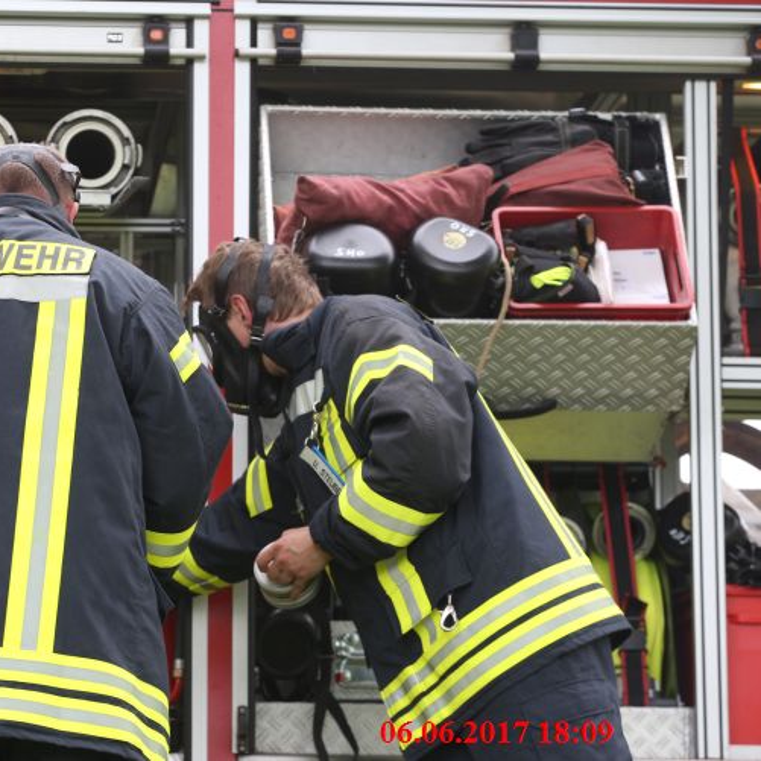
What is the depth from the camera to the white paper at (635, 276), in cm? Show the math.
Opposite edges: (611, 277), (666, 277)
Physical size across the view ≈ 14.8 cm
Size in pixels = 666 - 611 = 55 px
Focal length ≈ 3260 px
Depth = focal length · physical size / size in pixels = 3260 · 14.8 / 55 = 877.2 cm
